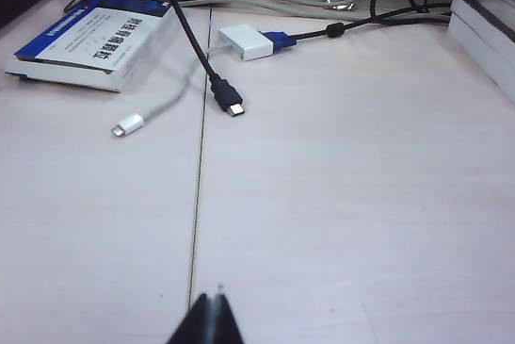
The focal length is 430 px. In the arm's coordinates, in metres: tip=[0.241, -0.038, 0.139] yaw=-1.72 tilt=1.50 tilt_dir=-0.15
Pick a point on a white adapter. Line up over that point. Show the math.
White adapter: pixel (248, 41)
Where the gripper would land: below the image
Gap right in the image: about 0.003 m
Gap up in the image: about 0.397 m
Image right, in the arm's axes = (cos(yaw), sin(yaw)) = (cos(-1.72), sin(-1.72)) = (-0.149, -0.989)
Image up, in the arm's axes = (-sin(yaw), cos(yaw)) = (0.989, -0.149)
Move = gap right * image right + gap up * image up = 0.003 * (-0.149, -0.989) + 0.397 * (0.989, -0.149) = (0.392, -0.062) m
New position = tip + move = (0.241, -0.038) + (0.392, -0.062) = (0.633, -0.100) m
Distance to move = sqrt(0.392^2 + (-0.062)^2) = 0.397 m
Lined up to begin with (within 0.02 m)? 0.397 >= 0.02, so no
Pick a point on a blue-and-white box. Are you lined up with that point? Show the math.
Blue-and-white box: pixel (95, 38)
Where the gripper would land: below the image
Gap right in the image: about -0.149 m
Gap up in the image: about 0.352 m
Image right, in the arm's axes = (cos(yaw), sin(yaw)) = (cos(-1.72), sin(-1.72)) = (-0.149, -0.989)
Image up, in the arm's axes = (-sin(yaw), cos(yaw)) = (0.989, -0.149)
Move = gap right * image right + gap up * image up = -0.149 * (-0.149, -0.989) + 0.352 * (0.989, -0.149) = (0.370, 0.095) m
New position = tip + move = (0.241, -0.038) + (0.370, 0.095) = (0.611, 0.057) m
Distance to move = sqrt(0.370^2 + 0.095^2) = 0.382 m
Lined up (within 0.02 m)? 0.382 >= 0.02, so no
